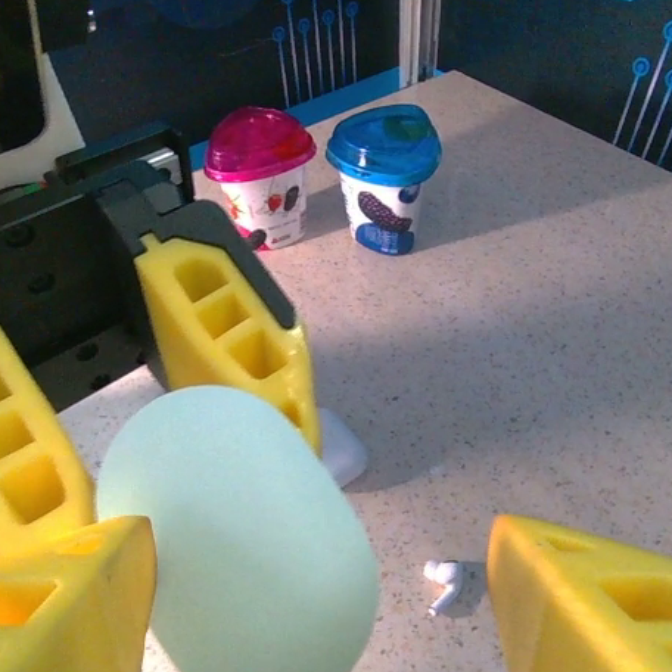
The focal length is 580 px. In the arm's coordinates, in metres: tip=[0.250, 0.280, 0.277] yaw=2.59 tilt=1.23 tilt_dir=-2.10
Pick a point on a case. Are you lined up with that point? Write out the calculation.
Case: at (238, 540)
Spot straight below the gripper: (326, 574)
Gap right in the image ≈ -0.014 m
Gap up in the image ≈ 0.004 m
Image right, in the arm's axes = (cos(yaw), sin(yaw)) = (cos(2.59), sin(2.59)) = (-0.852, 0.524)
Image up, in the arm's axes = (-sin(yaw), cos(yaw)) = (-0.524, -0.852)
Move = gap right * image right + gap up * image up = -0.014 * (-0.852, 0.524) + 0.004 * (-0.524, -0.852) = (0.010, -0.011) m
New position = tip + move = (0.250, 0.280) + (0.010, -0.011) = (0.260, 0.269) m
Length of the move = sqrt(0.010^2 + (-0.011)^2) = 0.015 m
Lined up (within 0.02 m)? 0.015 < 0.02, so yes
